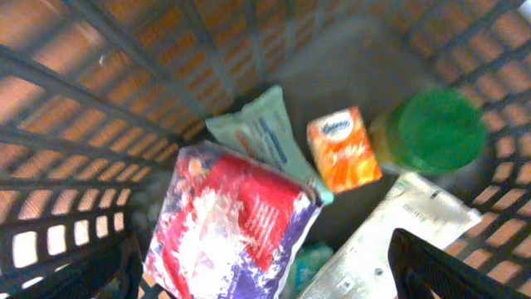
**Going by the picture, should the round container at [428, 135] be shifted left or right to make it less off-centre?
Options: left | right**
left

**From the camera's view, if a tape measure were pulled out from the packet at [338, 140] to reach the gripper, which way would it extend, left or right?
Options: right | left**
left

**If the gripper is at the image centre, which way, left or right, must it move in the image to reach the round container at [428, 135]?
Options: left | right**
right

